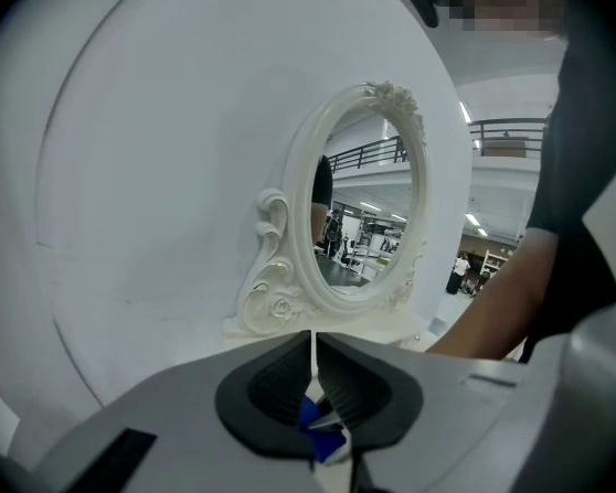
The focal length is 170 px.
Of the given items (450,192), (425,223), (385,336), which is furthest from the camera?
(450,192)

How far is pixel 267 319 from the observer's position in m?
0.353

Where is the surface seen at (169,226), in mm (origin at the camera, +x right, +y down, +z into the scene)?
(-262, -39, 262)

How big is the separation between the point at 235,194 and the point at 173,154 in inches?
5.59

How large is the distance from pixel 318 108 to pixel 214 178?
25.6 centimetres

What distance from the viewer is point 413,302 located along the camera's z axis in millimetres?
703

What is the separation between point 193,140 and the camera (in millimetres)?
244

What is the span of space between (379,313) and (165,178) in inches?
29.12

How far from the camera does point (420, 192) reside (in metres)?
0.539

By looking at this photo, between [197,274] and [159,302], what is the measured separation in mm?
113

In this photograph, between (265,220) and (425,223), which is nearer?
(265,220)

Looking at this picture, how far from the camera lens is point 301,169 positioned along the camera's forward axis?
1.007 feet

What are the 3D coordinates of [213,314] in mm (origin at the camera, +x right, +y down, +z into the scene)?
(-216, 156, 334)

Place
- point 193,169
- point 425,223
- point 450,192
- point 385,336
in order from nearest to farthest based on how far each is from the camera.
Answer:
point 193,169 → point 385,336 → point 425,223 → point 450,192

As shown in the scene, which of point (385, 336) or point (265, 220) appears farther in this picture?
point (385, 336)

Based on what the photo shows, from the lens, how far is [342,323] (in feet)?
1.614

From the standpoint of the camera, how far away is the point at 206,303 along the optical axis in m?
0.324

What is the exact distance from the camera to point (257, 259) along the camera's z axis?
0.337m

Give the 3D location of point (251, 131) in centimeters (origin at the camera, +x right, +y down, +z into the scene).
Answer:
(-11.2, -22.7, 28.3)

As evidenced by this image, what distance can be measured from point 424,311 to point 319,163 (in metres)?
1.031

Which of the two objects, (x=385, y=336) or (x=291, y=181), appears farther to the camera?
(x=385, y=336)

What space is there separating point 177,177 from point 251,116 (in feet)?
0.604

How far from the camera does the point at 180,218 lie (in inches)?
10.57
